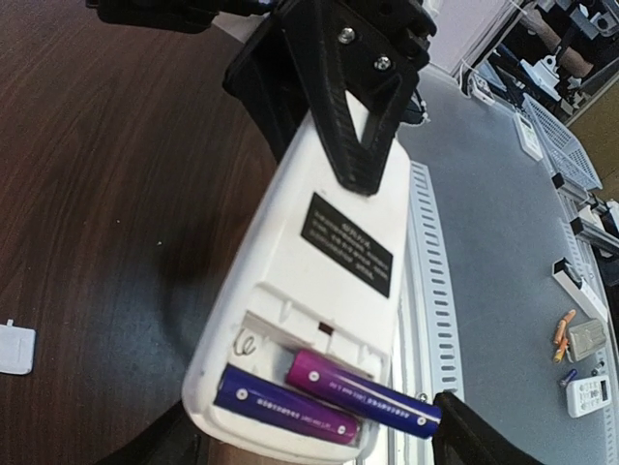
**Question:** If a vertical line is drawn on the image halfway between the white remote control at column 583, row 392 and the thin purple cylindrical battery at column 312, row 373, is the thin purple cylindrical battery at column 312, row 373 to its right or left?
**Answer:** left

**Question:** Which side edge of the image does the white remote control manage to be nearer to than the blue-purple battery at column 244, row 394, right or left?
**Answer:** right

